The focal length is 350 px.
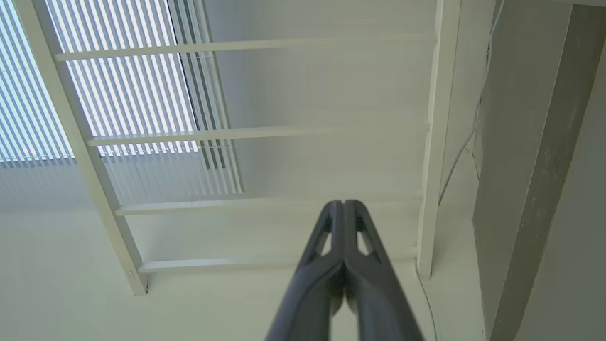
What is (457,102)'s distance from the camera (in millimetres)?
908

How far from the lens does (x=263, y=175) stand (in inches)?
43.89

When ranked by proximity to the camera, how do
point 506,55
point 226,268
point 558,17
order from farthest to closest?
point 226,268
point 506,55
point 558,17

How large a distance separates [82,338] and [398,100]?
1.148 m

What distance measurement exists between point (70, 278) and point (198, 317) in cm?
44.0

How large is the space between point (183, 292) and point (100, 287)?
0.875 feet

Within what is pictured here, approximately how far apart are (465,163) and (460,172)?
3.3 centimetres

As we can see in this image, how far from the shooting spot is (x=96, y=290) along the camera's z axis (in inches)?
43.22

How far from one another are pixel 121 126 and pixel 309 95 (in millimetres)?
490

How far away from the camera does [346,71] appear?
3.119 feet

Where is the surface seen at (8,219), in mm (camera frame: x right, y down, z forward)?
(-985, 165, 1227)

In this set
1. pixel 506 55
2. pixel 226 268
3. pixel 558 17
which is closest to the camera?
pixel 558 17

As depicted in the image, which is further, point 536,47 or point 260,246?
point 260,246

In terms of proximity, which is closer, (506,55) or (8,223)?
(506,55)

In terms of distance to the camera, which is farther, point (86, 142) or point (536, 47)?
point (86, 142)

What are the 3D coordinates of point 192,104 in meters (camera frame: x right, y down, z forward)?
(-0.265, -0.160, 0.879)

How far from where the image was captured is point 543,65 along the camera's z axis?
613mm

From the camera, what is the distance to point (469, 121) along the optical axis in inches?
36.55

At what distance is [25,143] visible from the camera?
117.3 centimetres

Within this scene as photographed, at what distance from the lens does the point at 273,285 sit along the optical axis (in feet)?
3.368

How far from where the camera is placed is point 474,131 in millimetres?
936

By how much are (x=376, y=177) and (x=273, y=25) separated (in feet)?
1.755

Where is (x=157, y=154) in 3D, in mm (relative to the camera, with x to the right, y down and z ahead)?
(-408, -44, 1028)
